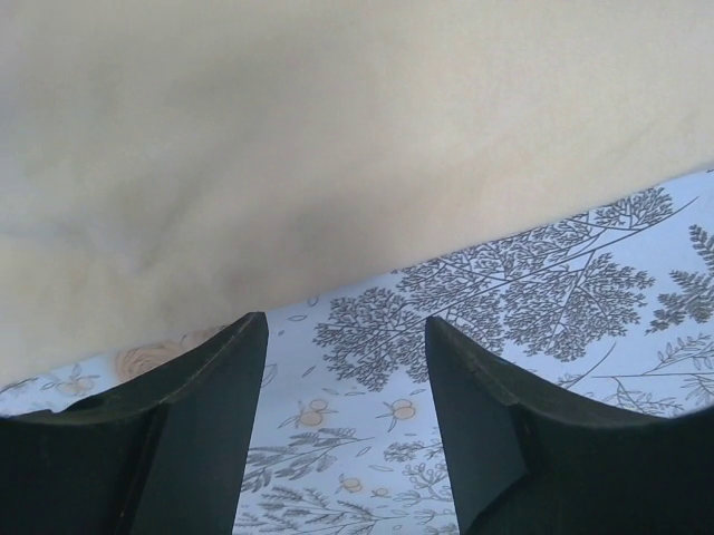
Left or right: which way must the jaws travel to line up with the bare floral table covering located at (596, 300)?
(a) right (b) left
a
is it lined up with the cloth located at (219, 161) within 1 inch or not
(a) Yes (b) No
b
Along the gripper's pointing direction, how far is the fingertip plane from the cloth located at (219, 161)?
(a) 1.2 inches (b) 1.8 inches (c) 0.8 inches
b
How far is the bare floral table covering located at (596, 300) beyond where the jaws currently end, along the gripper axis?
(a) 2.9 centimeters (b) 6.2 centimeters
a
